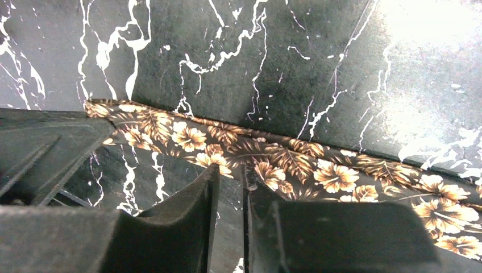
Is the fabric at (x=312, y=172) on the left or right of the gripper as seen in the photo?
(A) left
(B) right
-> B
